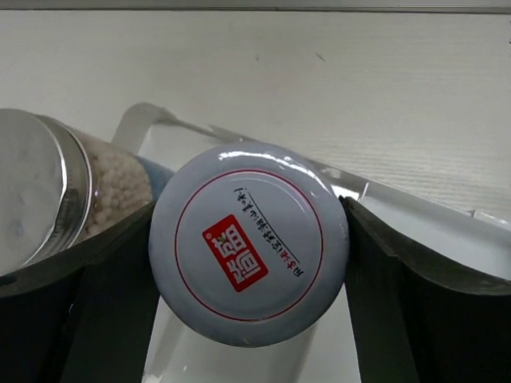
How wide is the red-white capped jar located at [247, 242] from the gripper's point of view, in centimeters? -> Around 6 cm.
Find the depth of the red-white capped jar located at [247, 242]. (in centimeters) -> Around 12 cm.
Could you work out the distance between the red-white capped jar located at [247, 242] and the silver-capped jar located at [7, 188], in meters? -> Around 0.08 m.
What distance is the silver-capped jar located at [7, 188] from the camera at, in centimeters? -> Around 13 cm.
